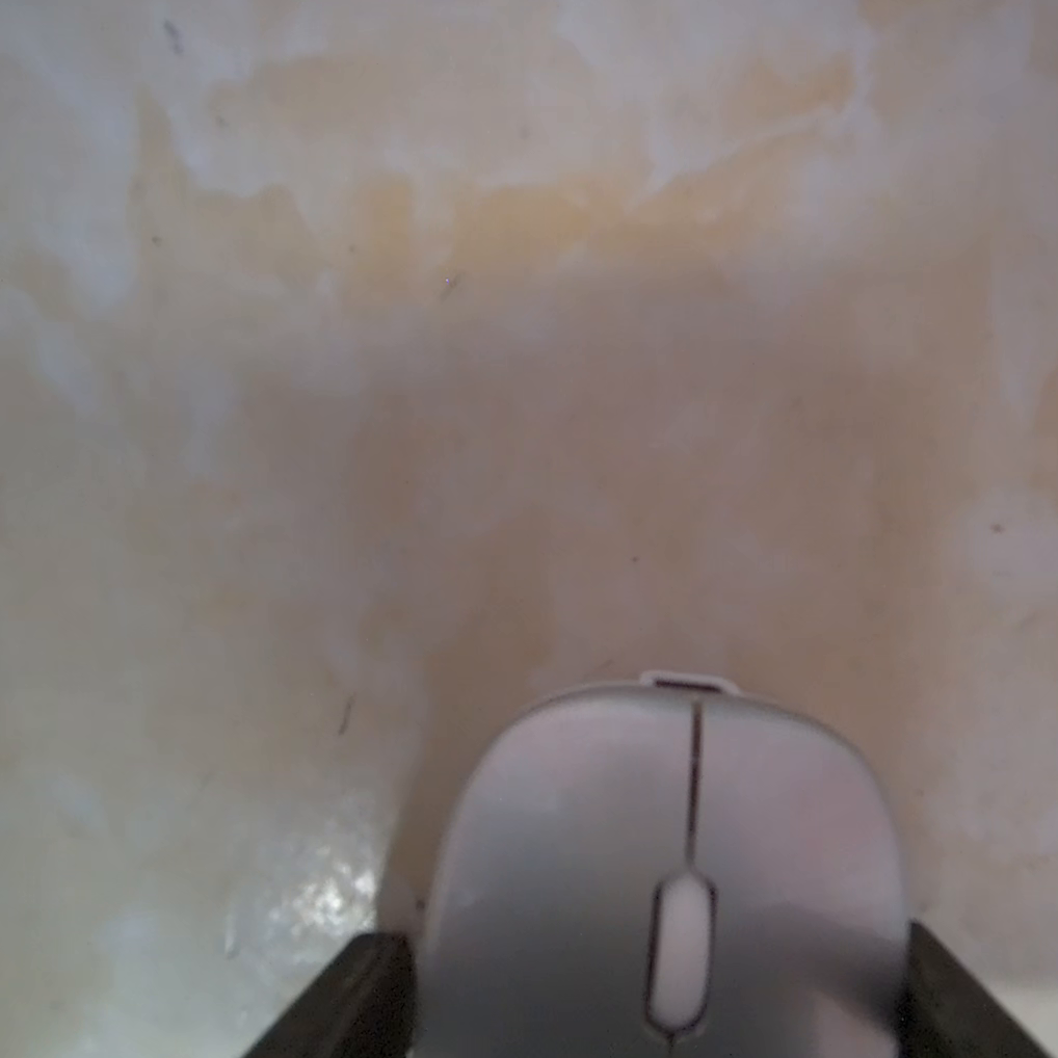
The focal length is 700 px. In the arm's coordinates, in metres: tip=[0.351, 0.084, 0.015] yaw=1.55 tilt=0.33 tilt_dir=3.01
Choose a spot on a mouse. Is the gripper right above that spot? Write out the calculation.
Mouse: pixel (661, 924)
Going straight down, the gripper lands at: (628, 987)
Error right in the picture ≈ 0.004 m
Error up in the picture ≈ 0.018 m
Picture right, in the arm's axes = (cos(yaw), sin(yaw)) = (cos(1.55), sin(1.55)) = (0.021, 1.000)
Picture up, in the arm's axes = (-sin(yaw), cos(yaw)) = (-1.000, 0.021)
Move = error right × picture right + error up × picture up = 0.004 × (0.021, 1.000) + 0.018 × (-1.000, 0.021) = (-0.018, 0.004) m
New position = tip + move = (0.351, 0.084) + (-0.018, 0.004) = (0.333, 0.088) m
Length of the move = √((-0.018)² + 0.004²) = 0.018 m
Lined up (within 0.02 m)? 0.018 < 0.02, so yes
